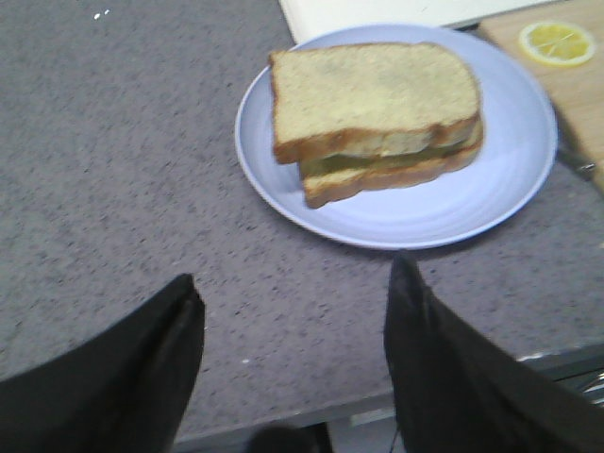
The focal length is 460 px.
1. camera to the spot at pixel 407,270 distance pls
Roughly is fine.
112 mm
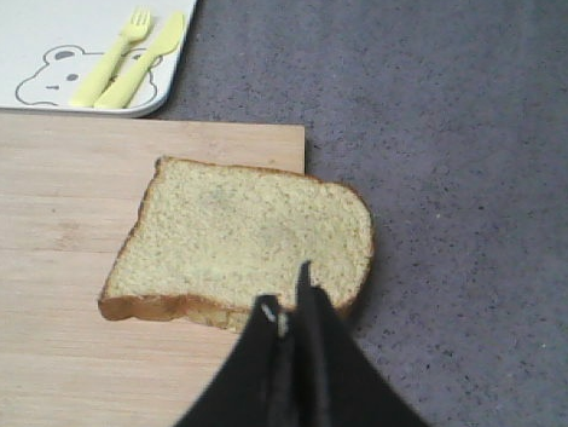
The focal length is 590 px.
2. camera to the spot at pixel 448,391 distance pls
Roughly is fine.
321 mm
